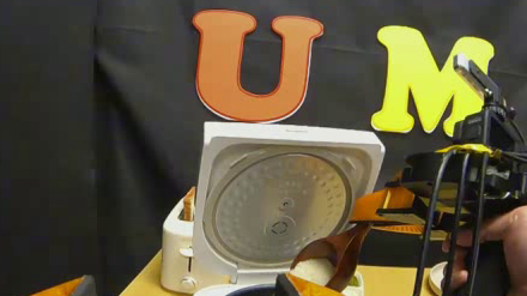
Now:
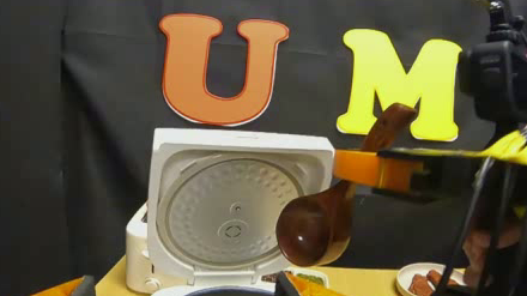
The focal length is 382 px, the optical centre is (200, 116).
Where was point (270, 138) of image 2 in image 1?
[318, 132]
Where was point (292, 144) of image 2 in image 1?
[342, 138]
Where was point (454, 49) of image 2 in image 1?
[486, 47]
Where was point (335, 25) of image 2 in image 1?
[369, 22]
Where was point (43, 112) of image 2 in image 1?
[75, 108]
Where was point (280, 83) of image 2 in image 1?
[315, 80]
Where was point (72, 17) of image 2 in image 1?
[104, 13]
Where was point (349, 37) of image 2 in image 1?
[383, 34]
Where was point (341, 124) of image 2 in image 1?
[376, 121]
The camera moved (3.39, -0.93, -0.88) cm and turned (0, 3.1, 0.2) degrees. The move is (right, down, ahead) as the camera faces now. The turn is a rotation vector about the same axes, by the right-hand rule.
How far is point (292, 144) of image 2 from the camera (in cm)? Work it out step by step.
Match in image 1: (342, 138)
Lens distortion: too large to triangulate
Depth by eye ≈ 44.6 cm
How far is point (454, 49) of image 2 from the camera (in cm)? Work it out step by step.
Match in image 1: (486, 47)
Lens distortion: too large to triangulate
Depth by eye ≈ 84.0 cm
